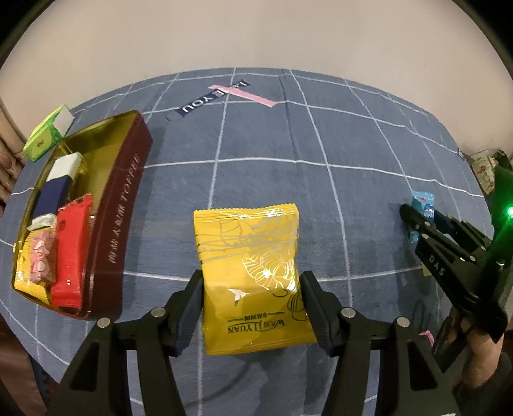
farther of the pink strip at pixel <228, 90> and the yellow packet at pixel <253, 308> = pink strip
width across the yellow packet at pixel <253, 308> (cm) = 5
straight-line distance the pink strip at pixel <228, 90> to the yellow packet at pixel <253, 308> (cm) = 33
